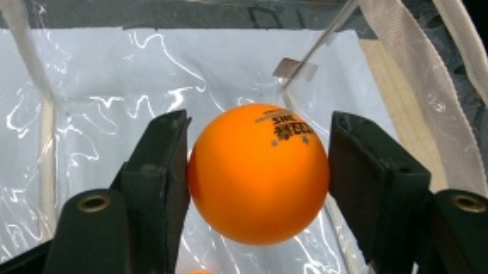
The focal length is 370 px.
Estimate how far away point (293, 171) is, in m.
0.078
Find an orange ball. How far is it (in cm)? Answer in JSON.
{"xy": [257, 172], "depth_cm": 7.7}
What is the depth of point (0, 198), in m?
0.275
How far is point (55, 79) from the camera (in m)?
0.323
